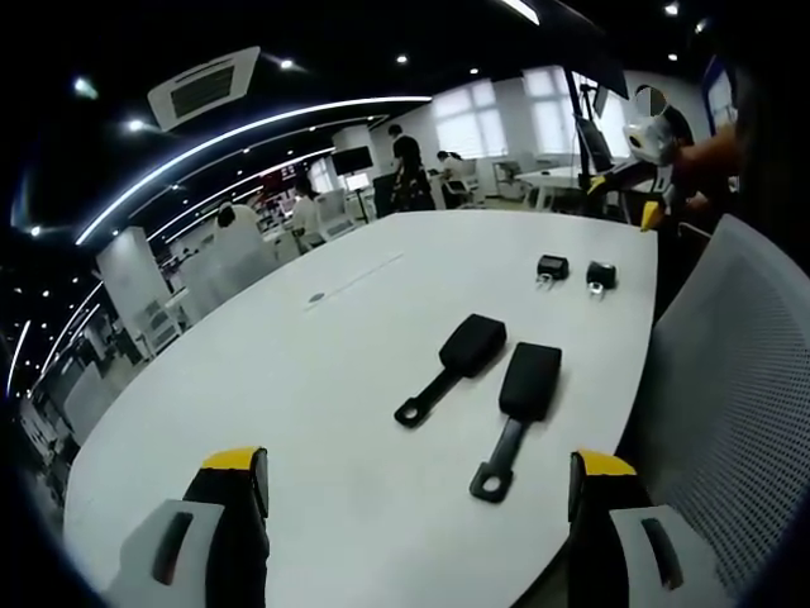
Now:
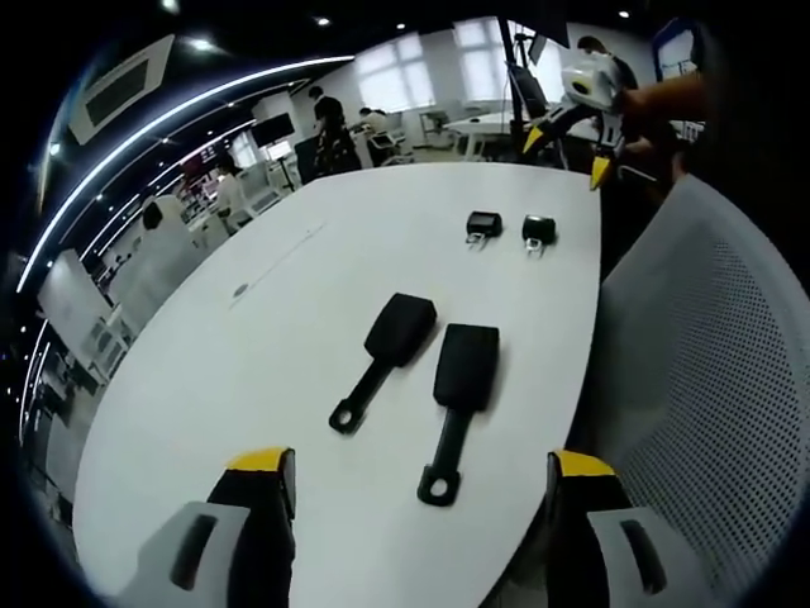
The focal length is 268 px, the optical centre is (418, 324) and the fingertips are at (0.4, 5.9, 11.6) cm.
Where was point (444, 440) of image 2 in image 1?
[502, 443]
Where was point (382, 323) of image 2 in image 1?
[457, 337]
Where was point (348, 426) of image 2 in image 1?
[413, 420]
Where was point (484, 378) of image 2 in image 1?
[545, 392]
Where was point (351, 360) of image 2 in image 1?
[419, 368]
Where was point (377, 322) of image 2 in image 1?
[453, 336]
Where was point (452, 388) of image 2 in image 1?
[517, 395]
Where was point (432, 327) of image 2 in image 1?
[502, 346]
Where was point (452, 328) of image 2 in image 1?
[521, 346]
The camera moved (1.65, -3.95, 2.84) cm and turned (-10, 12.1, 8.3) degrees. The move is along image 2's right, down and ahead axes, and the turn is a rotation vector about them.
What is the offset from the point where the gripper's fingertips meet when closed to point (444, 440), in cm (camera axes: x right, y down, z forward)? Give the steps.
Match in image 1: (502, 443)
Lens distortion: large, but it has little effect on this depth
With the camera's turn undone = (502, 443) rotated by (10, -12.1, -8.3) degrees = (451, 379)
Parallax in y = 379 - 440 = -61 px
Pixels from centre = 379 - 324 = 55 px
Depth = (focal length * move down - pixels from centre * move ahead) / parallax = (268 * (-3.95) - 55 * 2.84) / (-61) = (-1058.6 - 156.2) / (-61) = -1214.8 / (-61) = 19.9 cm
Right of the camera ≈ 2.1 cm
Down from the camera ≈ 9.3 cm
Offset = (right, down, depth) - fingertips = (2.1, 9.3, 19.9) - (0.4, 5.9, 11.6) = (1.7, 3.4, 8.3) cm
Would closing now pinch that exact spot? no
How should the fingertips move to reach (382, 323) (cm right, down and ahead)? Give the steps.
Match in image 1: (457, 337)
Lens distortion: small
With the camera's turn undone = (457, 337) rotated by (10, -12.1, -8.3) degrees = (398, 288)
Parallax in y = 288 - 323 = -35 px
Pixels from centre = 288 - 324 = -36 px
Depth = (focal length * move down - pixels from centre * move ahead) / parallax = (268 * (-3.95) - (-36) * 2.84) / (-35) = (-1058.6 - (-102.24)) / (-35) = -956.36 / (-35) = 27.3 cm
Right of the camera = (x - centre x) * depth / focal length = (382 - 418) * 27.3 / 268 = -3.7 cm
Down from the camera = (y - centre y) * depth / focal length = (323 - 324) * 27.3 / 268 = -0.1 cm
Offset = (right, down, depth) - fingertips = (-3.7, -0.1, 27.3) - (0.4, 5.9, 11.6) = (-4.1, -6.0, 15.7) cm
Would closing now pinch that exact spot? no
